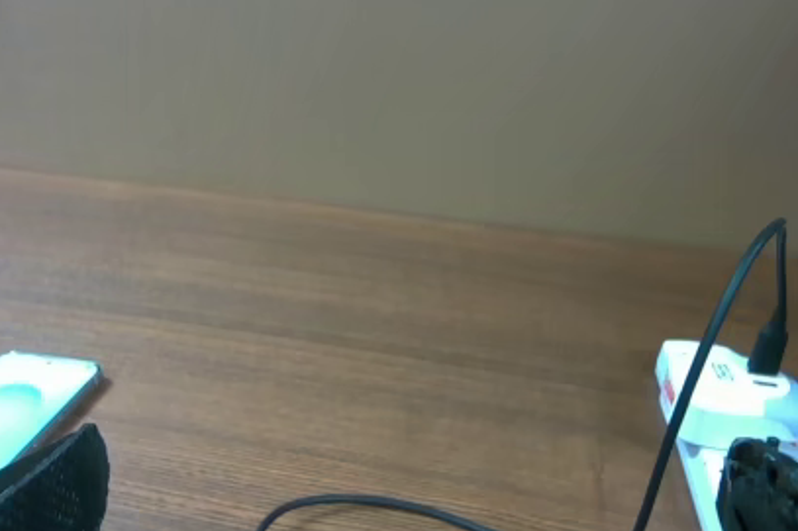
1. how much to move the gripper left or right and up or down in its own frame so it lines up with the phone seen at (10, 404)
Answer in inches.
left by 8.9 inches, down by 6.3 inches
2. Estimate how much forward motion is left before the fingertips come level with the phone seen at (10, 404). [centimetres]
approximately 20.5 centimetres
